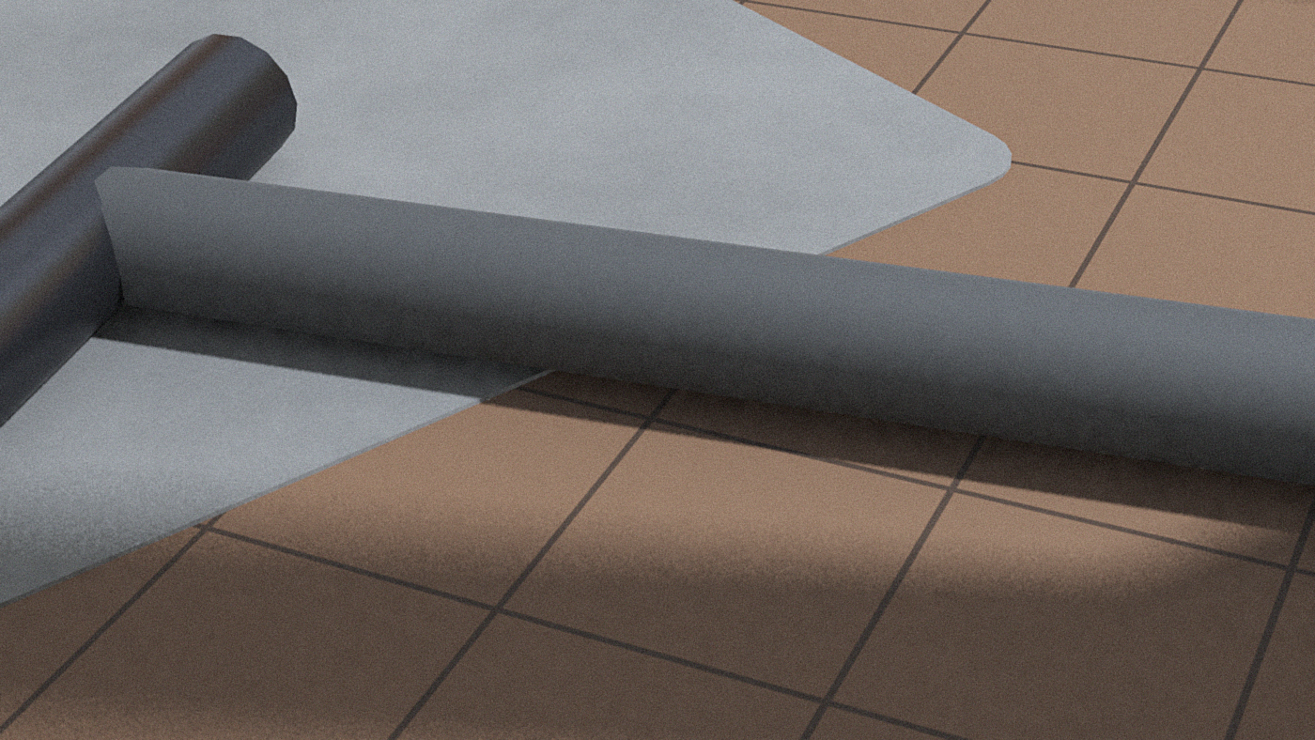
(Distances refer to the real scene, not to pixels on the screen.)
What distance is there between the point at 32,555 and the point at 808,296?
0.13 meters

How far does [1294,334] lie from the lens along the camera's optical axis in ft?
1.04

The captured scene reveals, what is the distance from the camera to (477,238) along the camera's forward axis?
356 mm

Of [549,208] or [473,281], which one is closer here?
[473,281]

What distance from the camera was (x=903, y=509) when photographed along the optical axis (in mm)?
332

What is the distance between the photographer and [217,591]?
1.063 ft

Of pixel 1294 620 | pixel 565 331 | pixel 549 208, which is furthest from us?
pixel 549 208

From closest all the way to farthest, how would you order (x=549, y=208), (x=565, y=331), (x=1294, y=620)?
(x=1294, y=620) < (x=565, y=331) < (x=549, y=208)

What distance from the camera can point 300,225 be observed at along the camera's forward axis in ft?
1.20

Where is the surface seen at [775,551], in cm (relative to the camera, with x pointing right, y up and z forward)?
(1.8, -2.7, 32.5)

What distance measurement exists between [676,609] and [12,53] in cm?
25.0

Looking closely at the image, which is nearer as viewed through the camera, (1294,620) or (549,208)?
(1294,620)

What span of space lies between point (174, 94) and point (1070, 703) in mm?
207

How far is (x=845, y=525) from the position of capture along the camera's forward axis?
0.33m

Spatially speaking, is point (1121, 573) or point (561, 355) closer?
point (1121, 573)

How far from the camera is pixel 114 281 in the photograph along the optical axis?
1.226 feet

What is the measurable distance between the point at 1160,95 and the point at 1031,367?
0.14m

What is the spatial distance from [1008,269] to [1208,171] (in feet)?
0.18

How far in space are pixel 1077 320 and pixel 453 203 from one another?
140 mm

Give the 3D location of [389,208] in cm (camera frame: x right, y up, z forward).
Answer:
(-4.5, 2.7, 36.5)

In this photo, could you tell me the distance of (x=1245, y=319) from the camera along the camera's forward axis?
0.32 meters

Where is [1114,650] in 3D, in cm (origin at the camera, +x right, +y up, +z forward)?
(6.4, -3.9, 30.2)

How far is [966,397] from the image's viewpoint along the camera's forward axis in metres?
0.33
